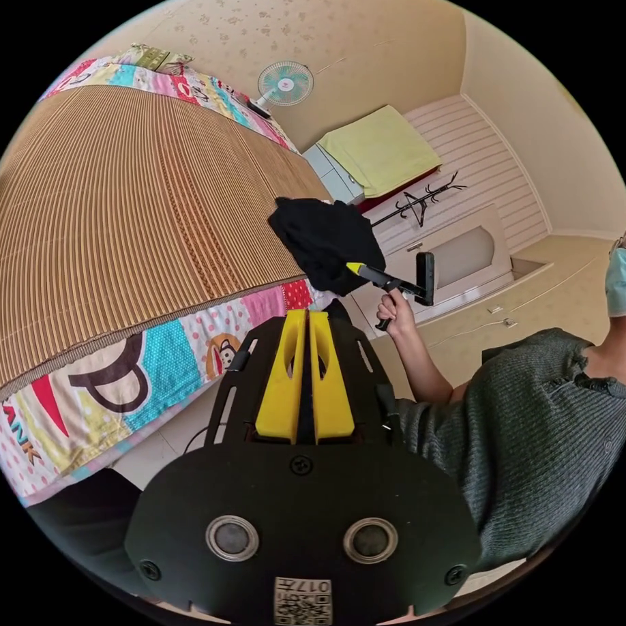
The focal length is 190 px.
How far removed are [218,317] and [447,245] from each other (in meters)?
2.60

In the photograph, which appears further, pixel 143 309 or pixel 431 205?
pixel 431 205

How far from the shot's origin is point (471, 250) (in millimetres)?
1828

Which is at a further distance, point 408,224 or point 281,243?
point 408,224

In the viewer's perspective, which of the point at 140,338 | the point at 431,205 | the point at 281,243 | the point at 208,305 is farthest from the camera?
the point at 431,205

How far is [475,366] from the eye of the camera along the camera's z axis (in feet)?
2.82

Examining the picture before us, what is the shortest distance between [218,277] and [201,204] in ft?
0.67

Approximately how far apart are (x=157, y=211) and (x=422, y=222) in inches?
102.19

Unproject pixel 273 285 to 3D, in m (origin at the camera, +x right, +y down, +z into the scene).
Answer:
(-0.097, -0.068, 0.466)

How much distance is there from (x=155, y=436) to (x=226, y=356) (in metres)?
0.72

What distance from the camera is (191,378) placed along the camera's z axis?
0.829 ft

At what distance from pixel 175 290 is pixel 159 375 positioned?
138mm

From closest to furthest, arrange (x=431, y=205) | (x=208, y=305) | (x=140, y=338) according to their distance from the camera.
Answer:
(x=140, y=338) → (x=208, y=305) → (x=431, y=205)

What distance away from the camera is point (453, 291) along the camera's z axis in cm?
209.2

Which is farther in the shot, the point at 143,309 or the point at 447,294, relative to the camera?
the point at 447,294

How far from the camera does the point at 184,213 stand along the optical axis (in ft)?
1.06

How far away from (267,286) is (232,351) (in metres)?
0.18

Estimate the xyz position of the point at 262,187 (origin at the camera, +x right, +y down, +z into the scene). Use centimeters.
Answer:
(-18.4, -45.8, 60.2)

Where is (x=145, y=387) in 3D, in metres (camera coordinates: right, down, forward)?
(-0.228, 0.101, 0.188)

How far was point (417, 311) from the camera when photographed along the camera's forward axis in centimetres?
229.9

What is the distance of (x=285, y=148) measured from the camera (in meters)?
0.97

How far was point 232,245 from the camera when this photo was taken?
40.1 centimetres

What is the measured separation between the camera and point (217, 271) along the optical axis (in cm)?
34.9
